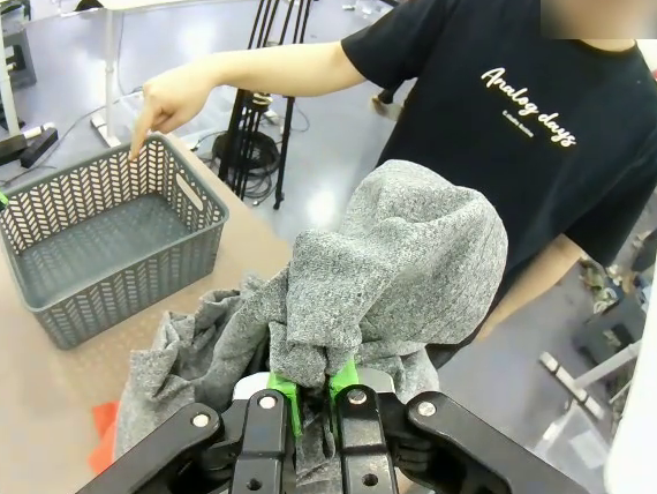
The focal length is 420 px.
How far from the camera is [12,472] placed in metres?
0.362

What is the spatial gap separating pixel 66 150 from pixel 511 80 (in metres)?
2.166

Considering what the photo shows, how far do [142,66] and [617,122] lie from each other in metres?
2.854

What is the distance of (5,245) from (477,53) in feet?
2.173

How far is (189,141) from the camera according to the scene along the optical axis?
77.31 inches

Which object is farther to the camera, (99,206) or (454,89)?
(99,206)

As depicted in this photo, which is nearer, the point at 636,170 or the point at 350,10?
the point at 636,170

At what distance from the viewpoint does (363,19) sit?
13.846ft

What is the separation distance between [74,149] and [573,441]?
9.332 ft

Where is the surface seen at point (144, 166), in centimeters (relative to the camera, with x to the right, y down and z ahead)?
(-30.9, -13.6, 65.4)

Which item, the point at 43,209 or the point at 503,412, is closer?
the point at 43,209

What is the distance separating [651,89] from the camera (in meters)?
0.379

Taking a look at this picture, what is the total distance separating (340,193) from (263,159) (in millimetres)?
452

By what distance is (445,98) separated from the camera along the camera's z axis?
1.743 ft

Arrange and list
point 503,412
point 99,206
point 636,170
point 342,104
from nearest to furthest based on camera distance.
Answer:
point 636,170 < point 99,206 < point 503,412 < point 342,104

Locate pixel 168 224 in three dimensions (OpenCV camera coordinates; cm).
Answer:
(-27.0, -3.9, 67.7)

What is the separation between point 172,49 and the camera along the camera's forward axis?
273.0 cm

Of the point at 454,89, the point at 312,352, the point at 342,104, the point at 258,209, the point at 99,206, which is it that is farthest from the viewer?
the point at 342,104

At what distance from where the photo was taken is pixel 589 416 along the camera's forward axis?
1.699 metres

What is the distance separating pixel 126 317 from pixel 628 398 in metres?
1.015

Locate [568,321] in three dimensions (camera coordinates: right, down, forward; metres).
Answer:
(1.373, 0.419, 2.107)

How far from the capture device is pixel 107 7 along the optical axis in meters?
1.206

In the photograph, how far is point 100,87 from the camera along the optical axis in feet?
7.454
